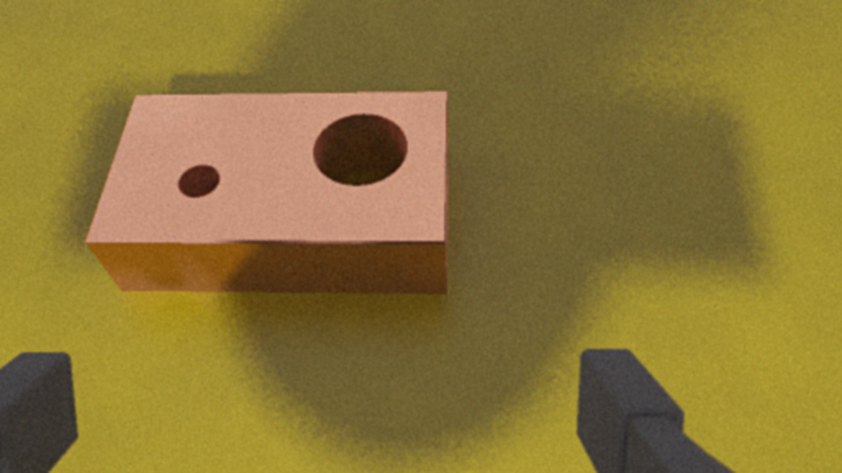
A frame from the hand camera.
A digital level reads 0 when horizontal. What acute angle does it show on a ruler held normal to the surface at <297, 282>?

0°

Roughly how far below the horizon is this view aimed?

56°

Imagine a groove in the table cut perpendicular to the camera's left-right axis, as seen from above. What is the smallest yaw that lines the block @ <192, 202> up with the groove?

85°

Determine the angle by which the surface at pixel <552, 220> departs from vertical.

90°

